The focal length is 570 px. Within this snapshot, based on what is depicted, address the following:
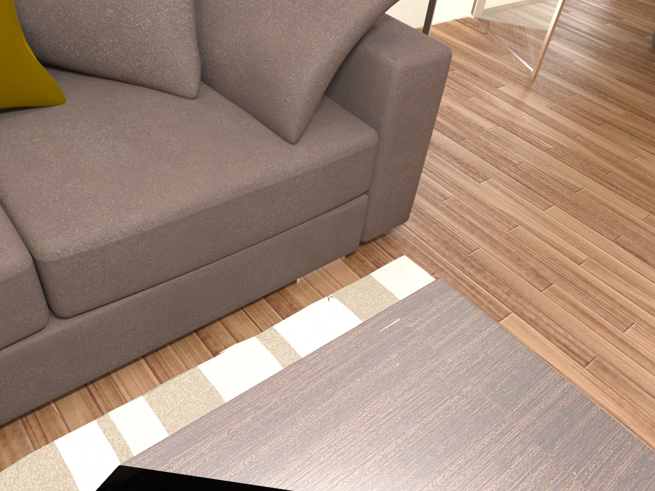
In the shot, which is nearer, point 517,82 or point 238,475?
point 238,475

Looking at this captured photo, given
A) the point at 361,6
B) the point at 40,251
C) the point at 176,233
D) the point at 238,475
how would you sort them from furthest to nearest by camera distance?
the point at 361,6, the point at 176,233, the point at 40,251, the point at 238,475

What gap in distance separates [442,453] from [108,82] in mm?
1405

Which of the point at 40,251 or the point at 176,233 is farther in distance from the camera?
the point at 176,233

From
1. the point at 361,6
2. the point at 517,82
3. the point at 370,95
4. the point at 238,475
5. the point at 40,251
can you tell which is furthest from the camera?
the point at 517,82

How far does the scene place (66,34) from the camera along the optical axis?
159cm

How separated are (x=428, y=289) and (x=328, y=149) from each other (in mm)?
587

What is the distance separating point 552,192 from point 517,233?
0.40 metres

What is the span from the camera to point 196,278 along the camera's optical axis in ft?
5.13

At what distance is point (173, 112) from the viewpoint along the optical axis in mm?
1605

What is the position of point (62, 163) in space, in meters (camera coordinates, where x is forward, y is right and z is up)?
(1.40, -0.66, 0.20)

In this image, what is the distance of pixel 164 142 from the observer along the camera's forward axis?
1.50m

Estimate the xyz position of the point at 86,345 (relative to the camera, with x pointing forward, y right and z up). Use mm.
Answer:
(1442, -614, -255)

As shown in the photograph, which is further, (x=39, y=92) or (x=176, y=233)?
(x=39, y=92)

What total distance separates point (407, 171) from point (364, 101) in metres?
0.31

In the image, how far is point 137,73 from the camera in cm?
164

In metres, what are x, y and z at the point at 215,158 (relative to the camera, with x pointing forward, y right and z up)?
(1.50, -0.29, 0.23)

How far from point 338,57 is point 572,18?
363 cm

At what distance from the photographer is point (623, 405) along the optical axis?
1.74 m

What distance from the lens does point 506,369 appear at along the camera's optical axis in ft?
3.56

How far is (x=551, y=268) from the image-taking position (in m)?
2.18

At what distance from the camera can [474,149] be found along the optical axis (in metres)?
2.77

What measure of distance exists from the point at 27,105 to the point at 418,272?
1.35 meters
